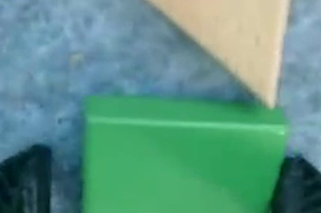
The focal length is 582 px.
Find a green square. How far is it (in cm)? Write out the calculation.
Pixel: (180, 181)
Opposite edges: (84, 180), (276, 185)
Size in pixels = √((276 − 84)² + (185 − 180)²) = 192 px
True size ≈ 3.4 cm
Distance = focal length × true size ÷ size in pixels = 582 × 3.4 ÷ 192 = 10.3 cm
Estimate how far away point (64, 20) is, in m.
0.095
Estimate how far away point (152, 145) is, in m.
0.100
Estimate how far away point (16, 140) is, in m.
0.106
